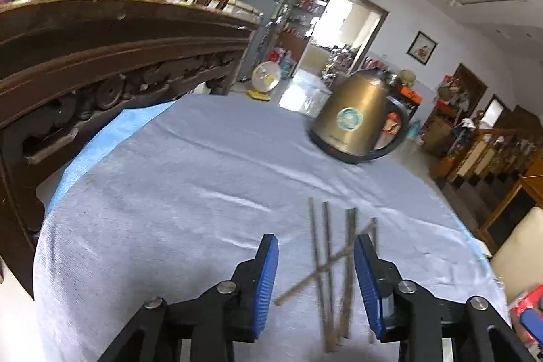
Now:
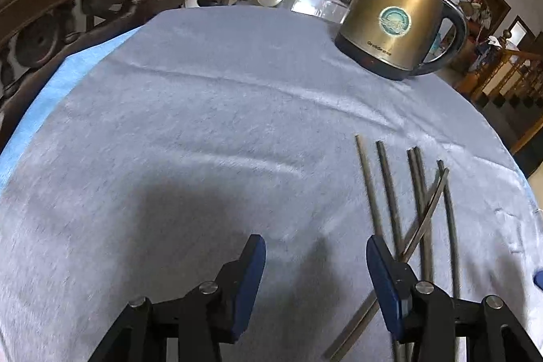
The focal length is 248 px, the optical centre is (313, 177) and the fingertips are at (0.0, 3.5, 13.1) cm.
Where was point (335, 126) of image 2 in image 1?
[296, 190]
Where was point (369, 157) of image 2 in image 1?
[317, 210]
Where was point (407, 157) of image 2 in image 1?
[345, 213]
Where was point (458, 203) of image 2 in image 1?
[386, 246]
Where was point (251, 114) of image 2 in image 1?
[244, 177]
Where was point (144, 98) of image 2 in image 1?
[180, 156]
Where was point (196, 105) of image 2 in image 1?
[211, 167]
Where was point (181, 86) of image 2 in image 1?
[202, 153]
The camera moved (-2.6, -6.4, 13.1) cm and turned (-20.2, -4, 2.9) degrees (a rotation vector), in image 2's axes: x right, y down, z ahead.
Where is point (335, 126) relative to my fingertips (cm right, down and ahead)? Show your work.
In image 1: (296, 190)
Lens distortion: small
Corrected for the turn = (296, 190) rotated by (20.2, 4, -2.9) degrees = (312, 101)
Disparity in y = 101 - 126 = -25 px
Pixels from centre = 101 - 177 = -76 px
Depth = (focal length · move down - pixels from centre · move ahead) / disparity = (248 · (-6.4) - (-76) · 13.1) / (-25) = (-1587.2 - (-995.6)) / (-25) = -591.6 / (-25) = 23.7 cm
Right of the camera = (x - centre x) · depth / focal length = (335 - 313) · 23.7 / 248 = 2.1 cm
Down from the camera = (y - centre y) · depth / focal length = (126 - 177) · 23.7 / 248 = -4.9 cm
Offset = (right, down, depth) - fingertips = (2.1, -4.9, 23.7) - (0.0, 3.5, 13.1) = (2.1, -8.4, 10.6) cm
If I closed now, would that point be between the fingertips? no
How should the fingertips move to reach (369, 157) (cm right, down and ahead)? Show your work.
In image 1: (317, 210)
Lens distortion: small
Corrected for the turn = (317, 210) rotated by (20.2, 4, -2.9) degrees = (334, 121)
Disparity in y = 121 - 157 = -36 px
Pixels from centre = 121 - 177 = -56 px
Depth = (focal length · move down - pixels from centre · move ahead) / disparity = (248 · (-6.4) - (-56) · 13.1) / (-36) = (-1587.2 - (-733.6)) / (-36) = -853.6 / (-36) = 23.7 cm
Right of the camera = (x - centre x) · depth / focal length = (369 - 313) · 23.7 / 248 = 5.4 cm
Down from the camera = (y - centre y) · depth / focal length = (157 - 177) · 23.7 / 248 = -1.9 cm
Offset = (right, down, depth) - fingertips = (5.4, -1.9, 23.7) - (0.0, 3.5, 13.1) = (5.4, -5.4, 10.6) cm
If I closed now, would that point be between the fingertips? no
